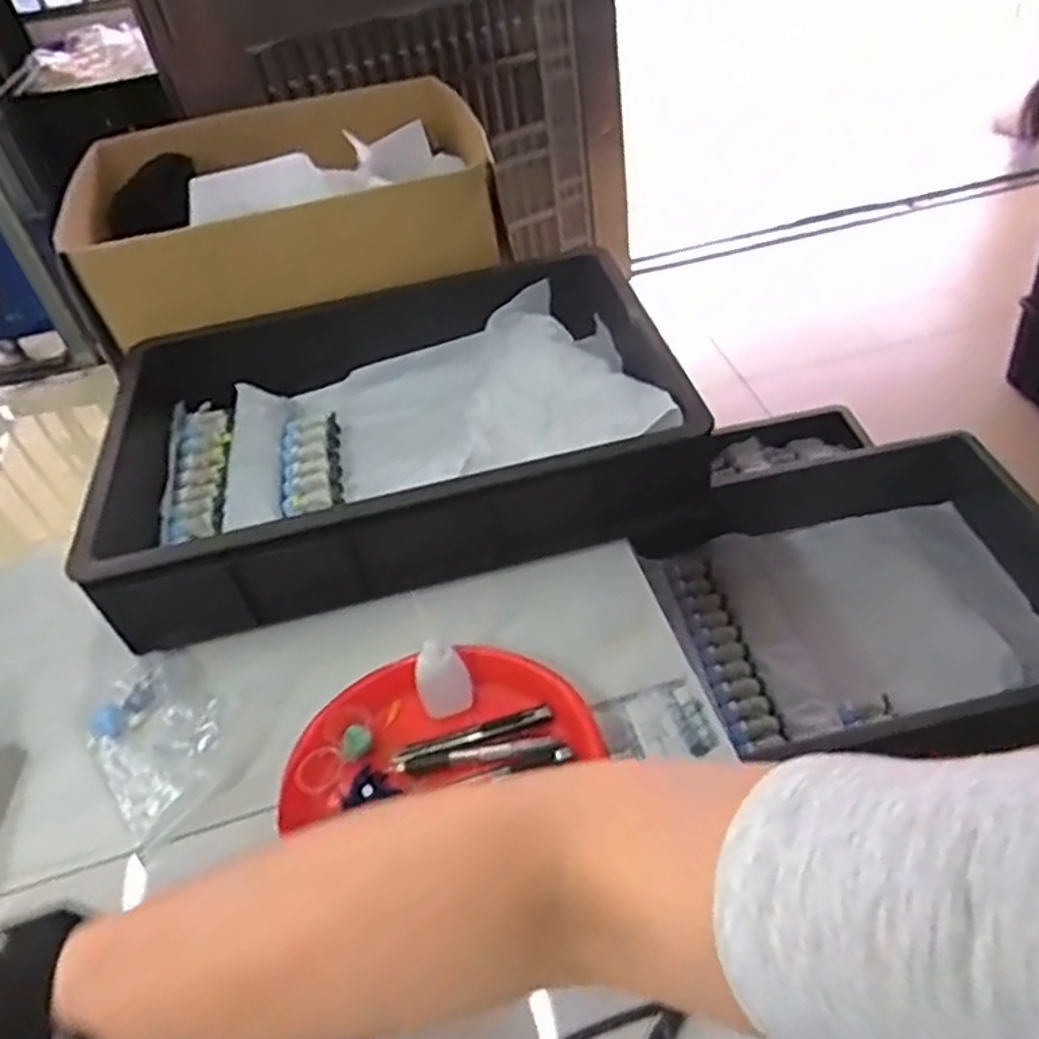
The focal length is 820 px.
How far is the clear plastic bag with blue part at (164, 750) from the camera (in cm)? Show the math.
Opposite edges: (126, 671), (193, 806)
Physical span ~ 13.0 cm
Apparent span = sqrt((193 - 126)**2 + (806 - 671)**2) = 151 px
Distance from the camera = focal length * physical span / apparent span = 820 * 13.0 / 151 = 70.6 cm
